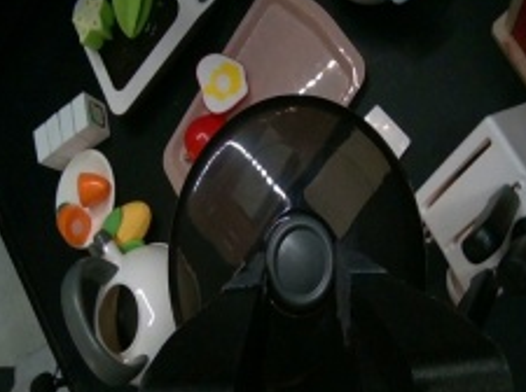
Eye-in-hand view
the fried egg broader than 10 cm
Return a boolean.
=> false
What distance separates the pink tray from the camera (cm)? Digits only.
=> 41.3
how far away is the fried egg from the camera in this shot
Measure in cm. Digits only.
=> 40.5
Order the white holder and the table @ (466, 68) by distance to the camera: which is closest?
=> white holder
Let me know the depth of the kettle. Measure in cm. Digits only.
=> 38.0
